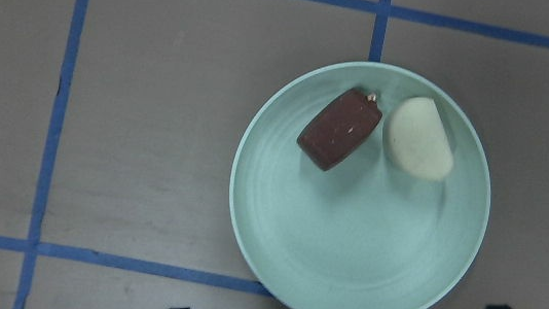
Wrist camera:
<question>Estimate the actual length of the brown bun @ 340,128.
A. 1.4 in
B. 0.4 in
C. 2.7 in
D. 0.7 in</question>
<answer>C</answer>
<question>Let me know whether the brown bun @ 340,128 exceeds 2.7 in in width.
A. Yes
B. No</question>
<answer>B</answer>
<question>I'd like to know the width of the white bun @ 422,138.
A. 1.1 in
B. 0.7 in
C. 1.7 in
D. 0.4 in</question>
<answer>C</answer>
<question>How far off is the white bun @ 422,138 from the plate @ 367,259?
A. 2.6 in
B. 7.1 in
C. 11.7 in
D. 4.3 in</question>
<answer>D</answer>
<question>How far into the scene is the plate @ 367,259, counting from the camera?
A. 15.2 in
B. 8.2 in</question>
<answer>A</answer>
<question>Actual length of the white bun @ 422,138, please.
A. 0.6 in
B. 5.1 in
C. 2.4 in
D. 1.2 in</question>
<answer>C</answer>
